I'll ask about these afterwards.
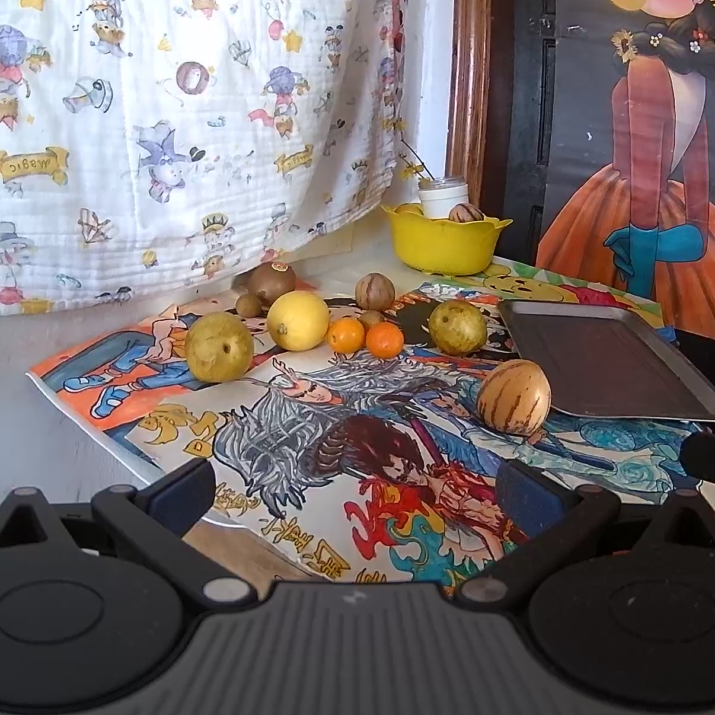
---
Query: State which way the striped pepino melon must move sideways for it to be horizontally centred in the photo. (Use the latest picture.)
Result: Left.
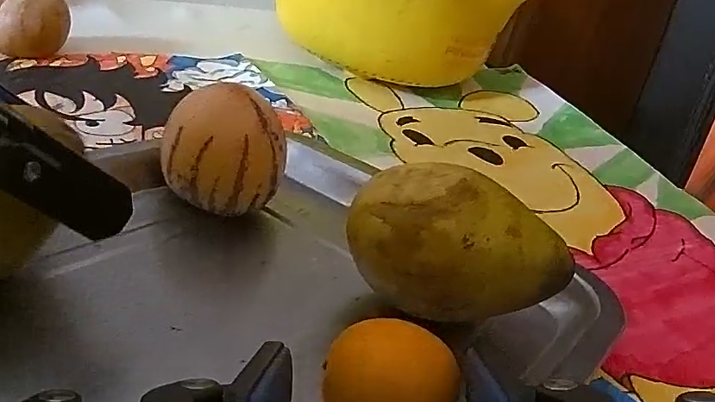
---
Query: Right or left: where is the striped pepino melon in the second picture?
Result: Left.
